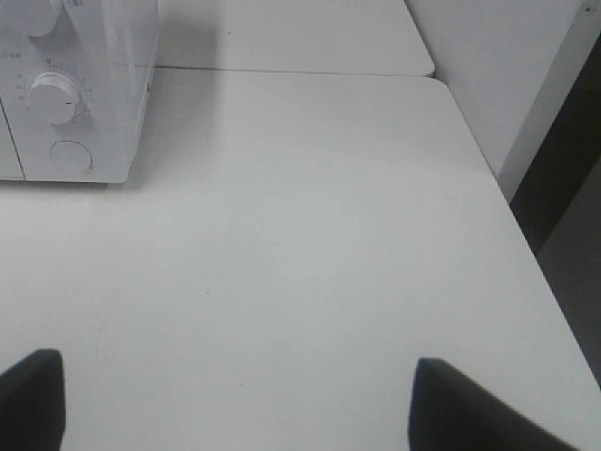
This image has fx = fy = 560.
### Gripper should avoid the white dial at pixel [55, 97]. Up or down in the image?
down

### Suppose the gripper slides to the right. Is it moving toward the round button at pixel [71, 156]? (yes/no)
No.

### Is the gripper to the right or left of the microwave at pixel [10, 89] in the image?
right

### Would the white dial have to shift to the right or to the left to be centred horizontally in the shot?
right

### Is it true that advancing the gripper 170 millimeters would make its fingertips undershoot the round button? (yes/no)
Yes.

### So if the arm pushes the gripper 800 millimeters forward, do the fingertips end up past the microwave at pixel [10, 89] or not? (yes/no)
Yes.

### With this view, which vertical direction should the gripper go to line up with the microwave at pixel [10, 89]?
up

